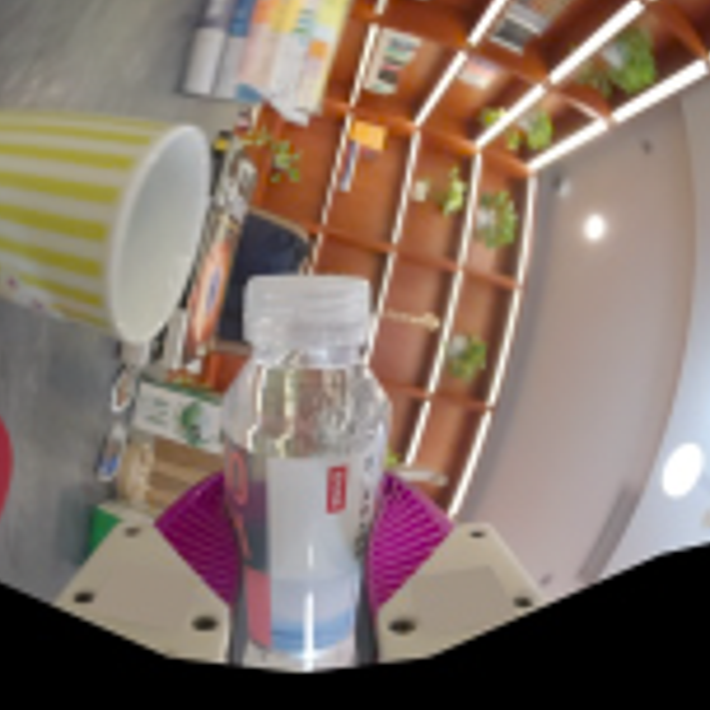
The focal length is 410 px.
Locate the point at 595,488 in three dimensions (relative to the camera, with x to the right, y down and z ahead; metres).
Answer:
(1.218, 0.700, 1.688)

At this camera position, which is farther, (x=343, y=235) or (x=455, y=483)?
(x=455, y=483)

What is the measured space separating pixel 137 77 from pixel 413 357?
2.539 metres

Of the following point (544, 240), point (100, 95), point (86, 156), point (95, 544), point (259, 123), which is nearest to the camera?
point (86, 156)

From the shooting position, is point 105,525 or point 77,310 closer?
point 77,310

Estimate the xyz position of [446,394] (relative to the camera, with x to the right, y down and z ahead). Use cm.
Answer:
(60.3, 27.0, 264.9)

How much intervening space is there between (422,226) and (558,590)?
2391 millimetres

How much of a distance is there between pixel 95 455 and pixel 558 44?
2.287 meters

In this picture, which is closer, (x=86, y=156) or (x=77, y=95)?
(x=86, y=156)

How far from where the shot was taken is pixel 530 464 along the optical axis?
2269mm

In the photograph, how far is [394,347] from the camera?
2.640 metres

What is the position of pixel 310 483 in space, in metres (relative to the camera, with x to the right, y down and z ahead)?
(-0.010, 0.032, 0.097)

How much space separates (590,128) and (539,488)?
206.2cm

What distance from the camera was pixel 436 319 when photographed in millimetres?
2542

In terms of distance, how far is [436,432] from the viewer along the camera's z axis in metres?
2.761

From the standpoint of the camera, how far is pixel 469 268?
2.449 metres

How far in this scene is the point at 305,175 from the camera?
8.107ft

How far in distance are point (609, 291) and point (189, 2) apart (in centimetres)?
226.4

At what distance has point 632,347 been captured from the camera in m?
1.656

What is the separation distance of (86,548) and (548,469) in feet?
7.577

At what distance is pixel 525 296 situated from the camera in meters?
2.599

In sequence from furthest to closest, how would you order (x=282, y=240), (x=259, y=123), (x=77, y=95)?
1. (x=259, y=123)
2. (x=282, y=240)
3. (x=77, y=95)

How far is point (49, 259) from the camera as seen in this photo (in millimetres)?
88
